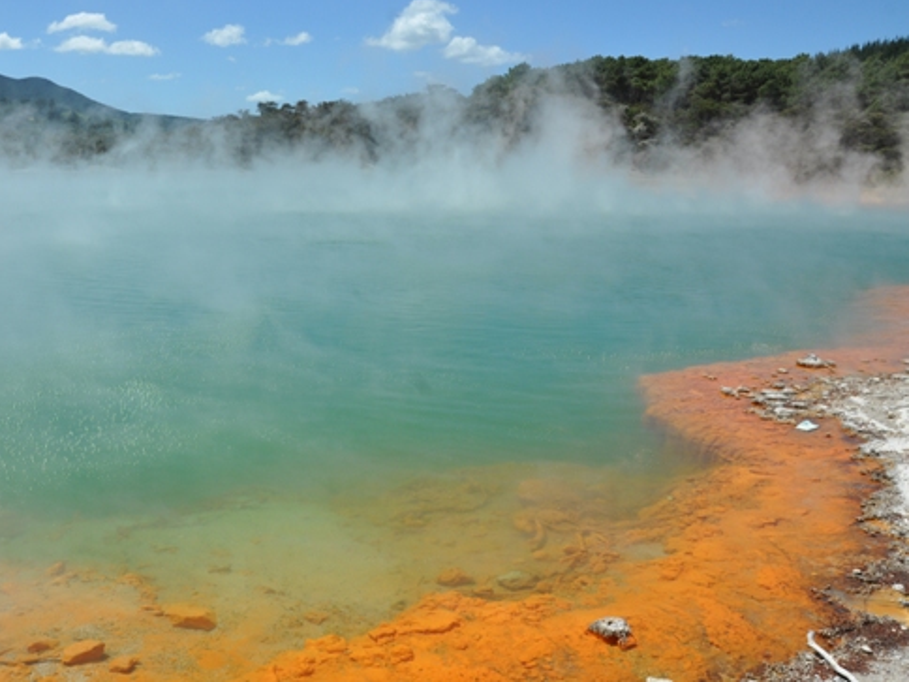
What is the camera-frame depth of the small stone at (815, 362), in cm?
744.9
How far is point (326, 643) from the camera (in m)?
3.562
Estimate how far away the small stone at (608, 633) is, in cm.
348.6
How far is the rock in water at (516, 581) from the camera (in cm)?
411.5
